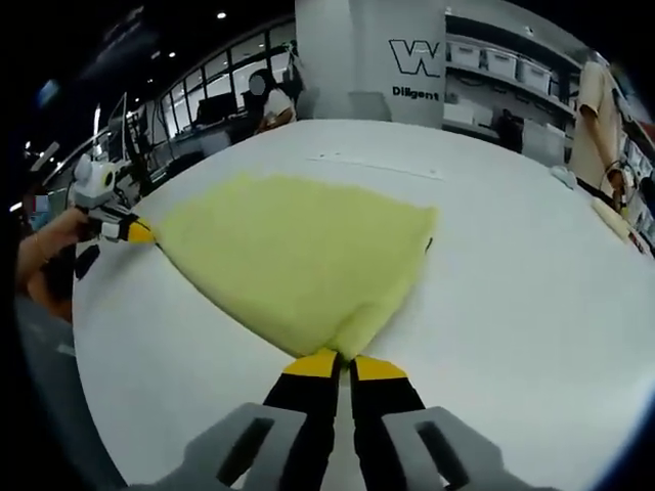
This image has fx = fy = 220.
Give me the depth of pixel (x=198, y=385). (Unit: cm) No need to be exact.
11
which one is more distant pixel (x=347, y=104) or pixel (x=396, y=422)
pixel (x=347, y=104)
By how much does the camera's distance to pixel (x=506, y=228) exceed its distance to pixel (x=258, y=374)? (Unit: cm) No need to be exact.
10
